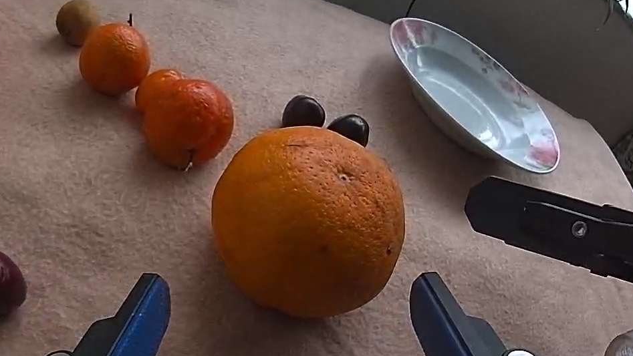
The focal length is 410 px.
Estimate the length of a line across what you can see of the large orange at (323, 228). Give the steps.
True span ≈ 7.0 cm
Edges: (244, 145), (382, 290)
Span in pixels = √((382 − 244)² + (290 − 145)²) = 200 px
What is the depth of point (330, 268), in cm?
12.6
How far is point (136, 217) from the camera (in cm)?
15.7
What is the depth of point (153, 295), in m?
0.103
